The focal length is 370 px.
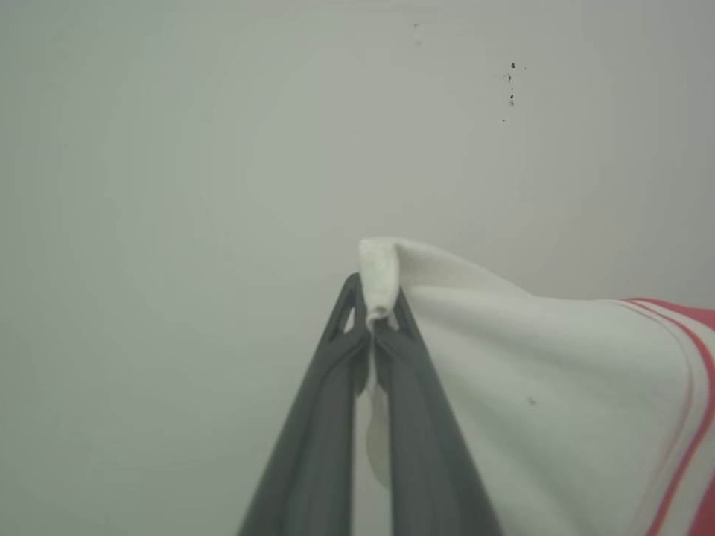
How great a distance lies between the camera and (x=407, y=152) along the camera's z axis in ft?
1.619

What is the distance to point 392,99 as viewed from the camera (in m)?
0.468

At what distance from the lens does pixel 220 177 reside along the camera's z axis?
49.1 centimetres

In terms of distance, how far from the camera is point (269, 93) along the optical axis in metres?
0.478

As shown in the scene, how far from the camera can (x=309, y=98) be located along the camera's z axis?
47.5 centimetres

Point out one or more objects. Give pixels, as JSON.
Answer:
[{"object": "plain pale wall", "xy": [211, 150]}]

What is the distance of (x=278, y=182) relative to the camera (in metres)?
0.496
